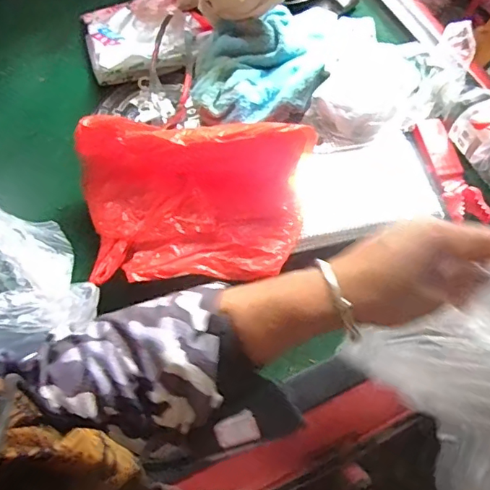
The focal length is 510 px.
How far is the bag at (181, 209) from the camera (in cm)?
56.8
